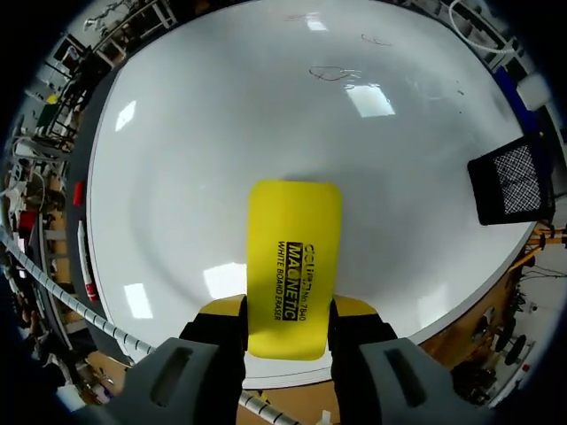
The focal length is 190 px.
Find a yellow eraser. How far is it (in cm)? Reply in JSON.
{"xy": [294, 216], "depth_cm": 9.0}
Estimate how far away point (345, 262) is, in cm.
12.6
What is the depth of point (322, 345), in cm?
8.5
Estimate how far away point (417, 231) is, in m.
0.12
